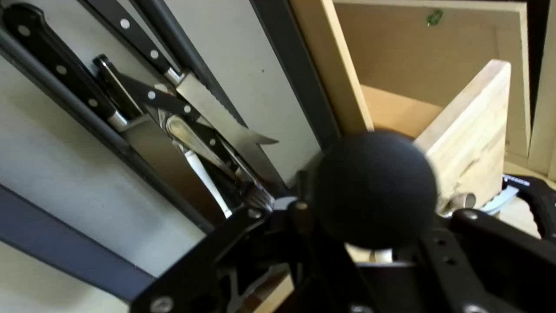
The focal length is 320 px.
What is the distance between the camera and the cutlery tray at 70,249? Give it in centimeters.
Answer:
Around 33.4 cm.
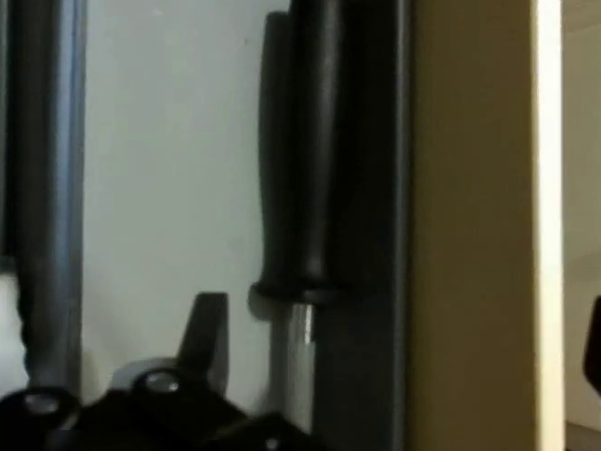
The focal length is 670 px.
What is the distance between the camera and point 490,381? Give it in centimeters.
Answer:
Around 21.3 cm.
